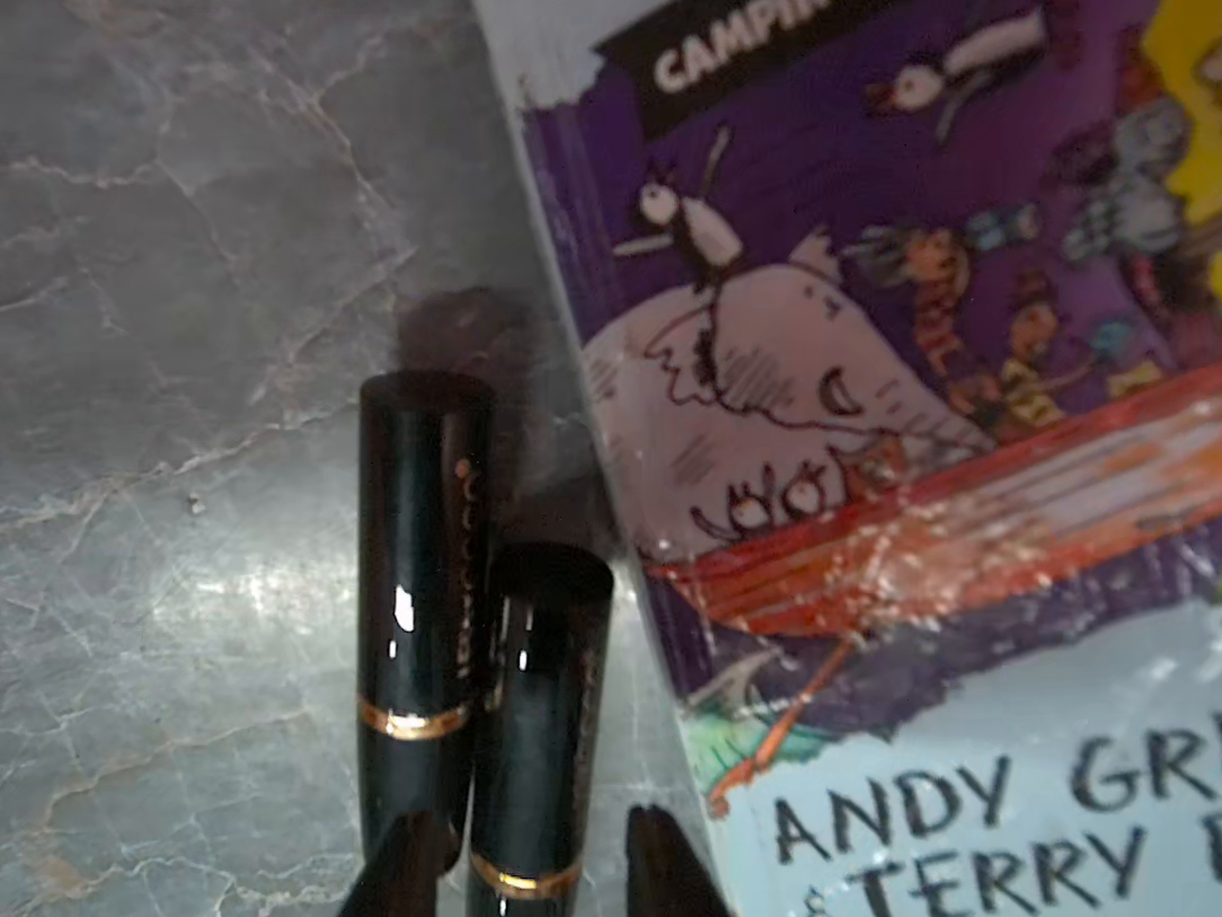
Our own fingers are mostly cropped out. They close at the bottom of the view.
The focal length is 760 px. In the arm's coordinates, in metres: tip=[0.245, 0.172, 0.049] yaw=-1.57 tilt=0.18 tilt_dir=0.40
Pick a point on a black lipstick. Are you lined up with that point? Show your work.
Black lipstick: at (551, 583)
Going straight down, the gripper lands at: (535, 727)
Error right in the image ~ 0.002 m
Error up in the image ~ 0.021 m
Image right, in the arm's axes = (cos(yaw), sin(yaw)) = (cos(-1.57), sin(-1.57)) = (0.001, -1.000)
Image up, in the arm's axes = (-sin(yaw), cos(yaw)) = (1.000, 0.001)
Move = error right * image right + error up * image up = 0.002 * (0.001, -1.000) + 0.021 * (1.000, 0.001) = (0.021, -0.002) m
Goal = tip + move = (0.245, 0.172) + (0.021, -0.002) = (0.266, 0.170) m
Length of the move = sqrt(0.021**2 + (-0.002)**2) = 0.021 m
Lined up (within 0.02 m)? 0.021 >= 0.02, so no
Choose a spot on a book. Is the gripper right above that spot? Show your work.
Book: at (1063, 113)
Going straight down, the gripper lands at: (535, 727)
Error right in the image ~ 0.055 m
Error up in the image ~ 0.083 m
Image right, in the arm's axes = (cos(yaw), sin(yaw)) = (cos(-1.57), sin(-1.57)) = (0.001, -1.000)
Image up, in the arm's axes = (-sin(yaw), cos(yaw)) = (1.000, 0.001)
Move = error right * image right + error up * image up = 0.055 * (0.001, -1.000) + 0.083 * (1.000, 0.001) = (0.083, -0.055) m
Goal = tip + move = (0.245, 0.172) + (0.083, -0.055) = (0.328, 0.117) m
Length of the move = sqrt(0.083**2 + (-0.055)**2) = 0.100 m
Lined up (within 0.02 m)? 0.100 >= 0.02, so no
